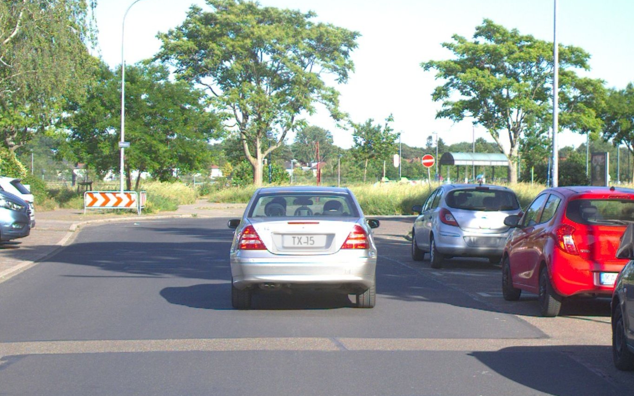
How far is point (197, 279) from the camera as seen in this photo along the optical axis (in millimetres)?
24757

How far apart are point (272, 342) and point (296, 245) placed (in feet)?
6.93

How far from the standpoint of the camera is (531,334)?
641 inches

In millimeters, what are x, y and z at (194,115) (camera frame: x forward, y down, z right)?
(70003, -3620, -5376)

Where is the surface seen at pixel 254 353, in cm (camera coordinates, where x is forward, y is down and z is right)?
(1427, 139, -56)

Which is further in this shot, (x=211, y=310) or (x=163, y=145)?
(x=163, y=145)

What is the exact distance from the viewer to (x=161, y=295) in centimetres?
2162

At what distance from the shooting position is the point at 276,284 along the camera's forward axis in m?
17.4

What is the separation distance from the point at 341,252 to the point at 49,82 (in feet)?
146

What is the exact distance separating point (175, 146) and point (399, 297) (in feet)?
161

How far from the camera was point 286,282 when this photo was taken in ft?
56.8

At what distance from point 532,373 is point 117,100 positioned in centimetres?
5873

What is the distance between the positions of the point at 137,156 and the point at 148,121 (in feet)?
8.01

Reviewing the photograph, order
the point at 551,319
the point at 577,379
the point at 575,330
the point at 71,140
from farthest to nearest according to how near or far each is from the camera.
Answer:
the point at 71,140, the point at 551,319, the point at 575,330, the point at 577,379

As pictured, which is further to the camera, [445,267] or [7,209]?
[7,209]

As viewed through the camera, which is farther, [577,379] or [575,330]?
[575,330]

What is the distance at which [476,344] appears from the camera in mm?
15293

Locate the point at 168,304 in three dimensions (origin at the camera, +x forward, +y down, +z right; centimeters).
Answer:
(1980, 131, -185)

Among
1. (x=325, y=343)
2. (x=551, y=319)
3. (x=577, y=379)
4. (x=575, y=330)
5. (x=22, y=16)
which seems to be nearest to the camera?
(x=577, y=379)

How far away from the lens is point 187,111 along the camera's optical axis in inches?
2780

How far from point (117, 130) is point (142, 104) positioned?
2458 millimetres

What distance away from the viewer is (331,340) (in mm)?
15514

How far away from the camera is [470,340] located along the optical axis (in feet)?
51.6
